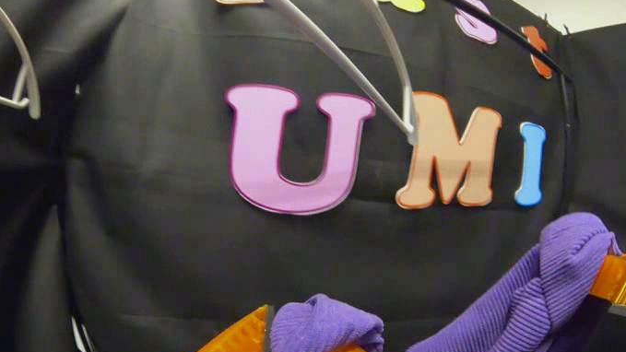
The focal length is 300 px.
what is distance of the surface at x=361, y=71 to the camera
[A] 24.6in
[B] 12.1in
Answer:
A
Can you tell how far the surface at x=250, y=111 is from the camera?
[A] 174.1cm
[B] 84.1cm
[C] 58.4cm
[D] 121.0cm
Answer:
C
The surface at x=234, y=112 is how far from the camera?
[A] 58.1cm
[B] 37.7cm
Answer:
A
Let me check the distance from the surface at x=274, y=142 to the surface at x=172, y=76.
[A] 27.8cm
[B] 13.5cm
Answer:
A
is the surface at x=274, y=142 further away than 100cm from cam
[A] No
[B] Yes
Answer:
A
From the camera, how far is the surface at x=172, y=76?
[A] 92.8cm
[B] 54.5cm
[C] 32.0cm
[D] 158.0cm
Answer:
B
